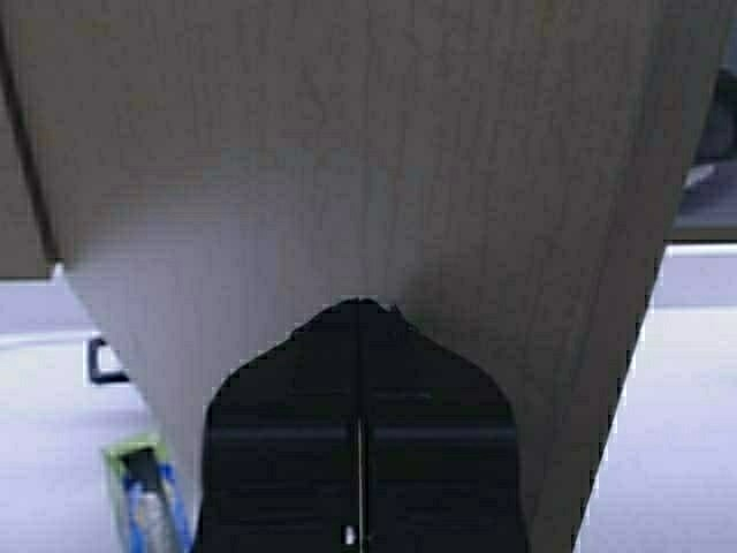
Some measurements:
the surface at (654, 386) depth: 0.946 meters
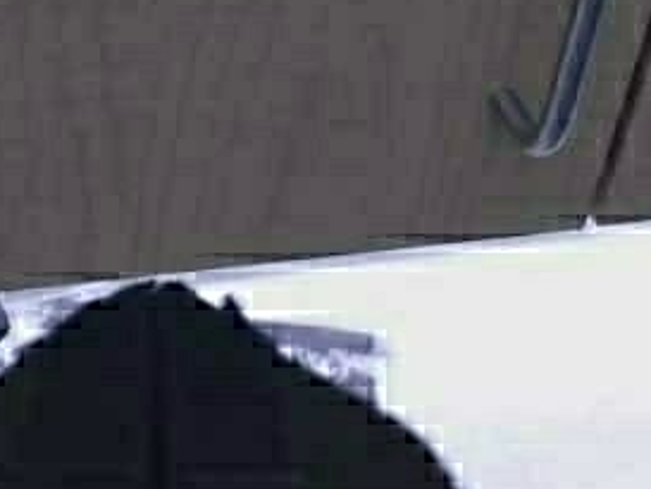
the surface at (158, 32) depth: 0.381 meters
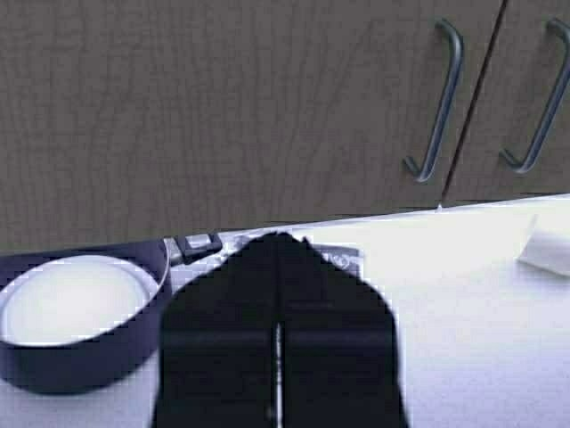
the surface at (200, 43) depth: 0.328 meters
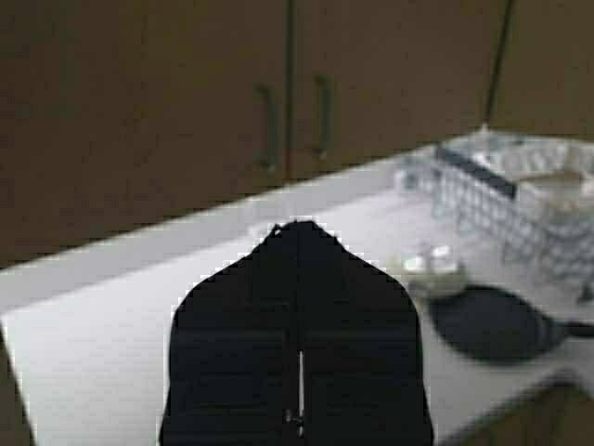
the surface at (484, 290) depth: 1.090 meters
